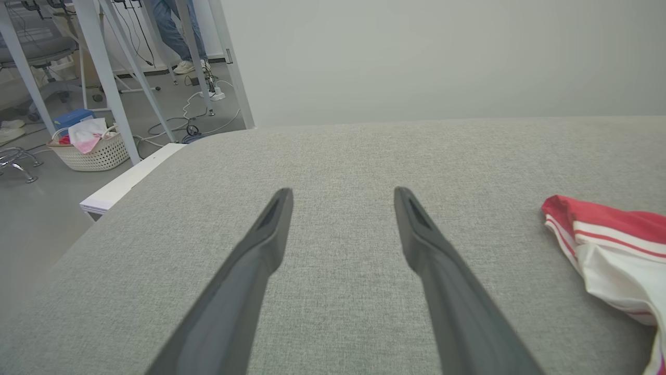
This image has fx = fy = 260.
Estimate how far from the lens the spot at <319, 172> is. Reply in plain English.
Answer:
The spot at <319, 172> is at a depth of 31.8cm.
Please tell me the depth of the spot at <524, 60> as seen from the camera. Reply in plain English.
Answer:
The spot at <524, 60> lies at roughly 57.7cm from the camera.
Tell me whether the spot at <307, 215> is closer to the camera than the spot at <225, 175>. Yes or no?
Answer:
yes
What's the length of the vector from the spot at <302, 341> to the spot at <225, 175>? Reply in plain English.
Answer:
distance from the spot at <302, 341> to the spot at <225, 175> is roughly 24.0cm
